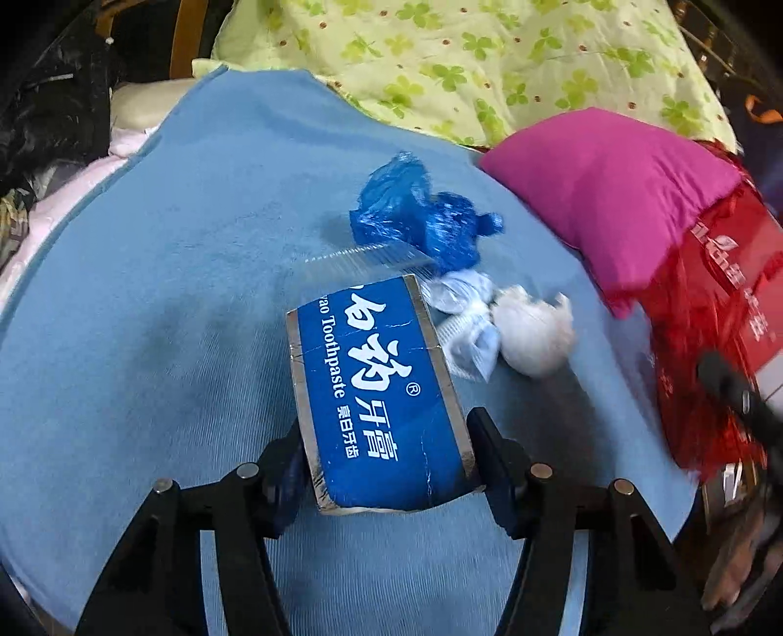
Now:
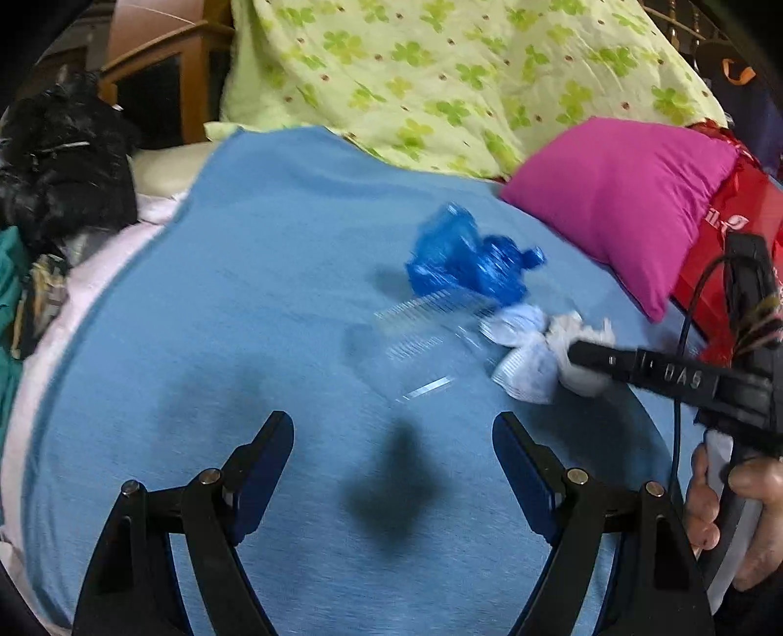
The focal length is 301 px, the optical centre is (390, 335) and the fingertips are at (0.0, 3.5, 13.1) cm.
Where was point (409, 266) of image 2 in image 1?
[353, 214]
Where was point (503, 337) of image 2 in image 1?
[441, 302]
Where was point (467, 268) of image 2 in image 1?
[413, 224]
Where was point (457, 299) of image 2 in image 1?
[394, 254]
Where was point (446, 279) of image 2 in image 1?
[388, 232]
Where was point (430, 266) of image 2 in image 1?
[375, 217]
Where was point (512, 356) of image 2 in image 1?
[448, 324]
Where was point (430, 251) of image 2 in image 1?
[376, 200]
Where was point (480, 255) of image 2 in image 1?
[429, 211]
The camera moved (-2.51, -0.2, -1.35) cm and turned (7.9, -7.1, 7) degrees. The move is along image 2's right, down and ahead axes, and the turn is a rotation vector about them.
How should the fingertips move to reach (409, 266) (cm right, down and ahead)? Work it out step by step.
In image 1: (353, 214)
Lens distortion: too large to triangulate
Estimated depth ≈ 23.3 cm
Right of the camera ≈ 1.5 cm
Down from the camera ≈ -5.5 cm
From the fingertips = (right, down, depth) - fingertips = (1.5, -5.5, 23.3) - (0.0, 3.5, 13.1) = (1.5, -9.0, 10.2) cm
Between the fingers? no
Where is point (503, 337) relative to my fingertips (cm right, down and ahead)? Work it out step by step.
In image 1: (441, 302)
Lens distortion: too large to triangulate
Estimated depth ≈ 22.2 cm
Right of the camera ≈ 8.8 cm
Down from the camera ≈ 0.1 cm
From the fingertips = (right, down, depth) - fingertips = (8.8, 0.1, 22.2) - (0.0, 3.5, 13.1) = (8.8, -3.4, 9.1) cm
Between the fingers? no
